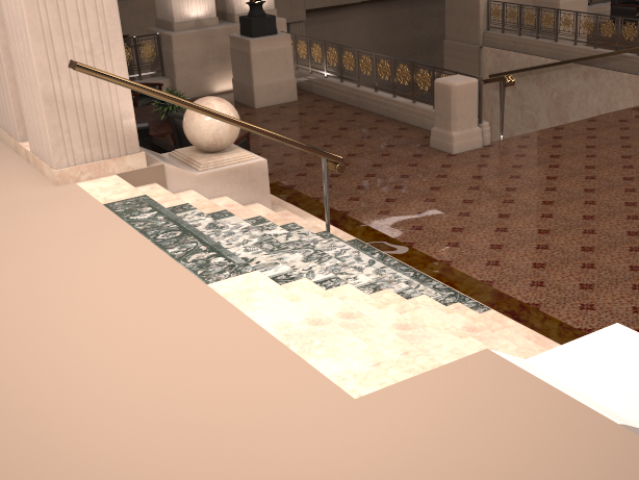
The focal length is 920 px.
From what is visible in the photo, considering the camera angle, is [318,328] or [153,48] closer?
[318,328]

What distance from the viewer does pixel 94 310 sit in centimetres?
506

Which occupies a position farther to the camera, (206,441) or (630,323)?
(630,323)

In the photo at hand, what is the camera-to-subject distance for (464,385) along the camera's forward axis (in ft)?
13.3

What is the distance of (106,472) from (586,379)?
226cm

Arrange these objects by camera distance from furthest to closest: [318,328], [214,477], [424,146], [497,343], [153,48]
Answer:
[153,48] → [424,146] → [497,343] → [318,328] → [214,477]

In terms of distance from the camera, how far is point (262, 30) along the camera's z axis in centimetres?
1329

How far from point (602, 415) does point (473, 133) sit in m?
7.33

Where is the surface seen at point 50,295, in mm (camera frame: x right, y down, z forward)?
(-1540, 320, 5299)

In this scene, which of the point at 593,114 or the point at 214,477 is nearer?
the point at 214,477

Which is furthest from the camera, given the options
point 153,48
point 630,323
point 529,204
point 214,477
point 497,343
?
point 153,48

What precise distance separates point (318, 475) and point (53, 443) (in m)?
1.17

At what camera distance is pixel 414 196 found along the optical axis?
9.44 meters

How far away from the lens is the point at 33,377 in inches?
173

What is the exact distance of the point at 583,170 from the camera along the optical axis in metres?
9.89

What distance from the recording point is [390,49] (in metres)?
24.7

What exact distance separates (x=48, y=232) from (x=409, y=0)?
65.1 feet

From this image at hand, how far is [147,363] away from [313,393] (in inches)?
35.1

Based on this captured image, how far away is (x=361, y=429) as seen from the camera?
12.5 ft

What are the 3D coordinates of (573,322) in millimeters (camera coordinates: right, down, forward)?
(1864, 602, 6635)

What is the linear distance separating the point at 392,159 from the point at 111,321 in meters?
6.22

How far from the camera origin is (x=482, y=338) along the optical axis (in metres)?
5.55

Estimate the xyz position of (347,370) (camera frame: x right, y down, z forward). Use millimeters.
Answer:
(130, 611, 4271)
